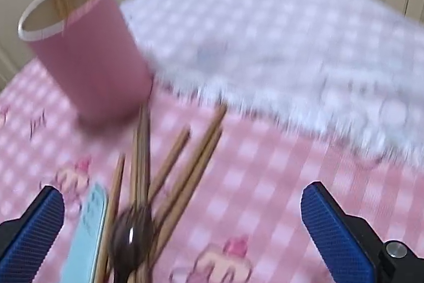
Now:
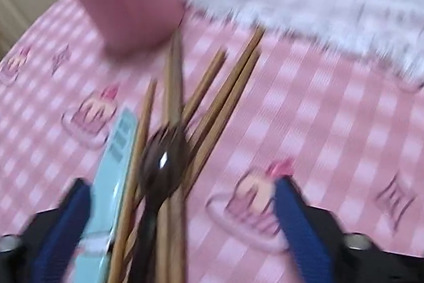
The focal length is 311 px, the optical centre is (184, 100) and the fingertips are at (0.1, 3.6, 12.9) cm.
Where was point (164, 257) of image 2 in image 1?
out of view
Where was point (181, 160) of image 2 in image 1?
[146, 237]
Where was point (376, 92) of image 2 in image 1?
[331, 170]
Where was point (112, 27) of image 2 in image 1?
[83, 102]
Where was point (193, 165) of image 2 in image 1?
[157, 239]
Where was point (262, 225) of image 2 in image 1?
out of view
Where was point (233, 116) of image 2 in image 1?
[195, 194]
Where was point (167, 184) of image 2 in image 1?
[133, 258]
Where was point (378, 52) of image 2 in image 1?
[337, 129]
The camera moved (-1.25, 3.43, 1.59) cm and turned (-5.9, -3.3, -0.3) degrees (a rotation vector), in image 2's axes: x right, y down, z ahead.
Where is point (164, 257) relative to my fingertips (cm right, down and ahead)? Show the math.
Same point in image 1: out of view, so can't triangulate
Depth ~ 15.3 cm
Right of the camera ~ -1.1 cm
Down from the camera ~ 8.5 cm
Offset = (right, down, depth) - fingertips = (-1.1, 8.5, 15.3) - (0.1, 3.6, 12.9) = (-1.2, 4.9, 2.4) cm
Between the fingers? no
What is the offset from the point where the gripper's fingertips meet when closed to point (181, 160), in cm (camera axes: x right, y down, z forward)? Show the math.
Same point in image 1: (146, 237)
Lens distortion: too large to triangulate
Depth ~ 17.9 cm
Right of the camera = (x - centre x) * depth / focal length = (181 - 184) * 17.9 / 311 = -0.2 cm
Down from the camera = (y - centre y) * depth / focal length = (160 - 100) * 17.9 / 311 = 3.5 cm
Offset = (right, down, depth) - fingertips = (-0.2, 3.5, 17.9) - (0.1, 3.6, 12.9) = (-0.3, -0.1, 5.0) cm
Between the fingers? no
